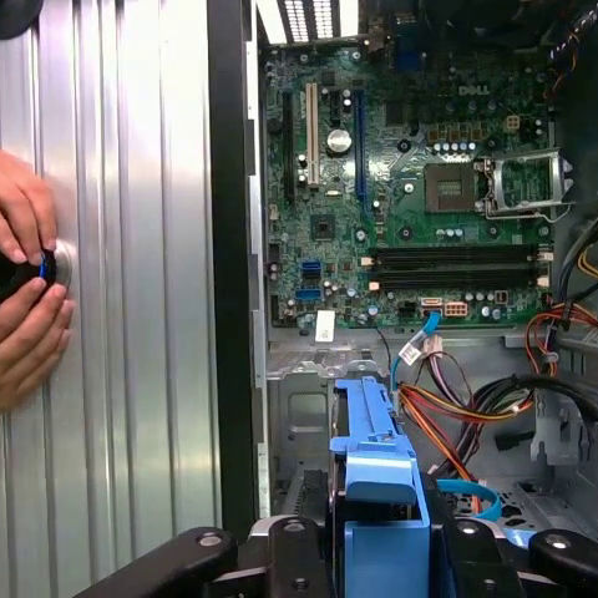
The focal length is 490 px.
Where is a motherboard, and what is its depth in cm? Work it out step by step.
Location: (416, 168)
Opposite edges: (414, 57), (416, 322)
Apparent size = √((416 − 414)² + (322 − 57)²) = 265 px
Actual size ≈ 22.6 cm
Distance = focal length × actual size / apparent size = 490 × 22.6 / 265 = 41.8 cm
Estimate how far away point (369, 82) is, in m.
0.42
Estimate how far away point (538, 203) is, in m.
0.40
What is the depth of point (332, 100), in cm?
41.9
